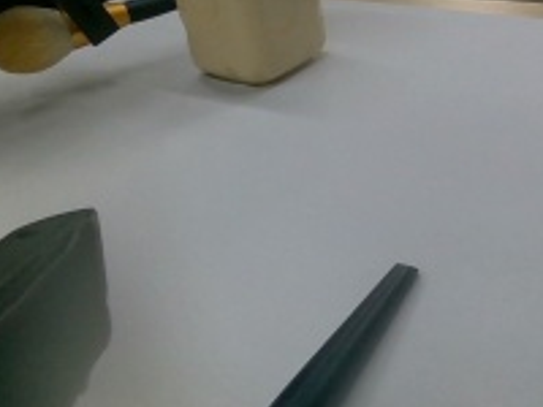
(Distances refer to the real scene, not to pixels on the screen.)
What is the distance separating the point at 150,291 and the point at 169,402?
0.06 metres

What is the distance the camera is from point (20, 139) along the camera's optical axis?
0.40 metres

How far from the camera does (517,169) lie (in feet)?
0.90

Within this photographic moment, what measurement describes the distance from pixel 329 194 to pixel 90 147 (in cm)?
16.6

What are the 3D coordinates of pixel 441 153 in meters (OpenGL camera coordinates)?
(0.088, 0.026, -0.298)

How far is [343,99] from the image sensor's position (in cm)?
37.1

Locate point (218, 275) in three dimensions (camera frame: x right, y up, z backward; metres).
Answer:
(-0.021, -0.030, -0.253)

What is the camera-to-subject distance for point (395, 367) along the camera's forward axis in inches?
7.66

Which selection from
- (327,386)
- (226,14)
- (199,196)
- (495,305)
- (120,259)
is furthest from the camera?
(226,14)

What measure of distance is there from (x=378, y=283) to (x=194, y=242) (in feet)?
0.31

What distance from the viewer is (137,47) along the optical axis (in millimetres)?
526

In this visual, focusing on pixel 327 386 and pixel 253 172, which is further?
pixel 253 172

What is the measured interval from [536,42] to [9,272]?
16.03 inches

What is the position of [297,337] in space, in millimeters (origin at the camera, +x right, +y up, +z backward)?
(10, -48, -214)

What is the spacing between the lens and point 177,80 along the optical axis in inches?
17.50

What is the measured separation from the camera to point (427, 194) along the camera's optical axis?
271mm

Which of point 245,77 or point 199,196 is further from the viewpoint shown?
point 245,77

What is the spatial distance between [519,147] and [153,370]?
202 millimetres

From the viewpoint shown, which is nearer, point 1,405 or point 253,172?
point 1,405

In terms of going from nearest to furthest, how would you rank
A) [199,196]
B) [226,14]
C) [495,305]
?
[495,305] < [199,196] < [226,14]

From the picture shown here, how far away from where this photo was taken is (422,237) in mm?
246

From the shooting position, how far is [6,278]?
0.07 m

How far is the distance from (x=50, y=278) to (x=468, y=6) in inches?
21.25
